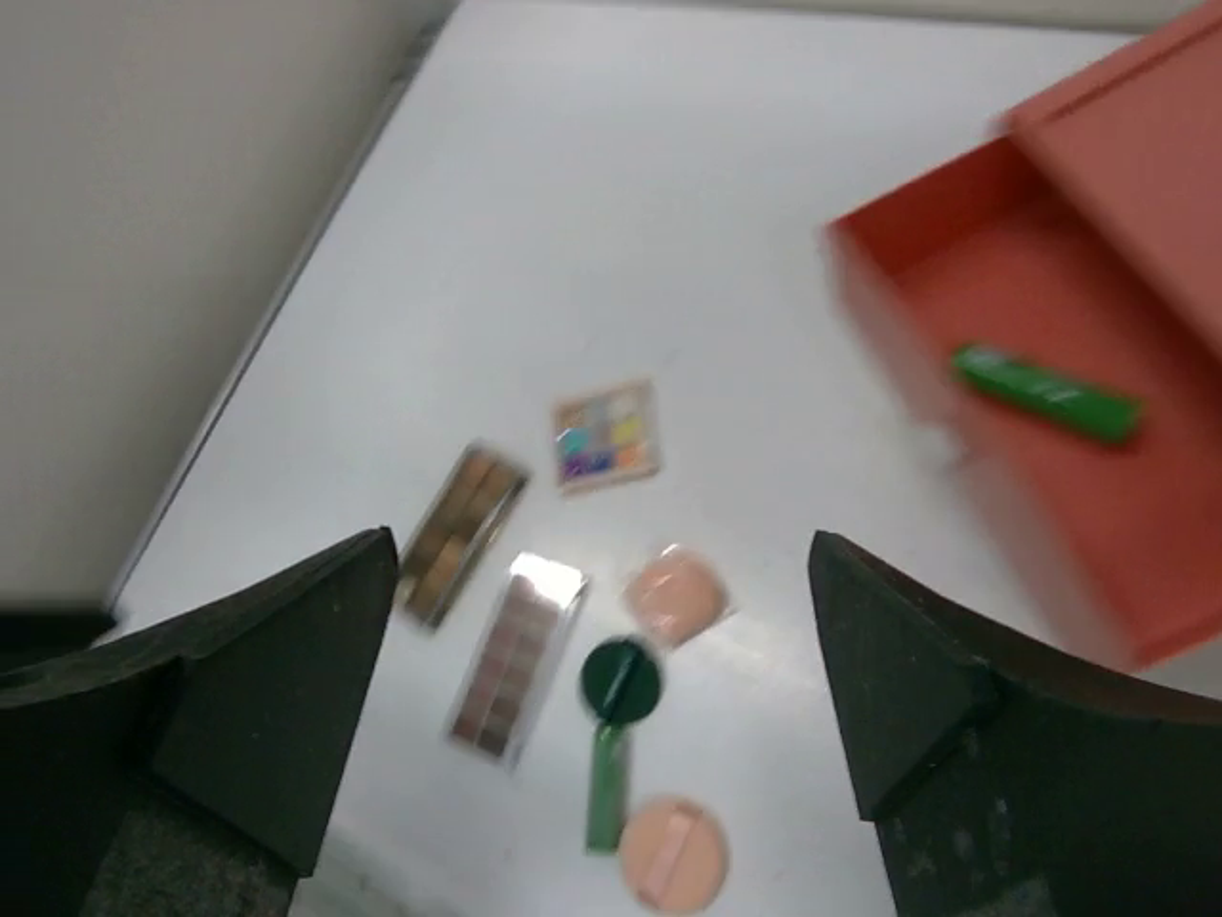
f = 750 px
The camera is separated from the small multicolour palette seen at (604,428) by 0.52 m.
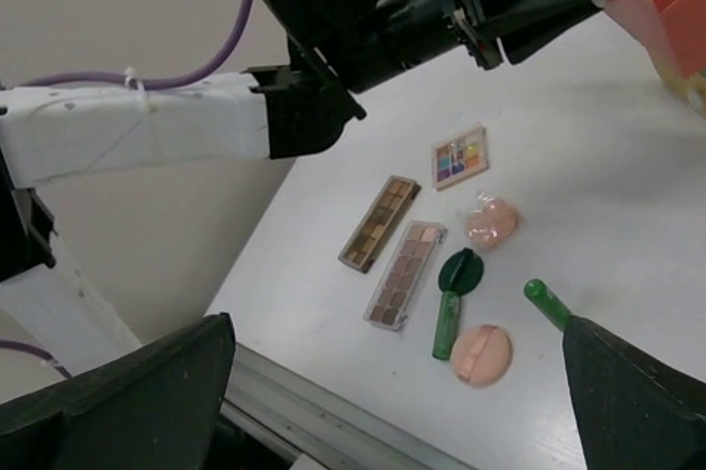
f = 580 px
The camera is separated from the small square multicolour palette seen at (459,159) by 0.70 m.
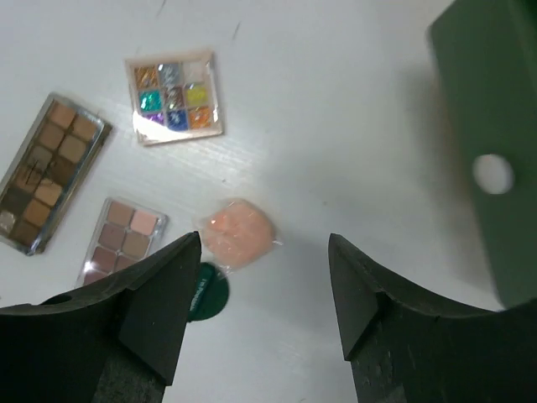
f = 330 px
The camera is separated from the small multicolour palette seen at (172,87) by 0.27 m.
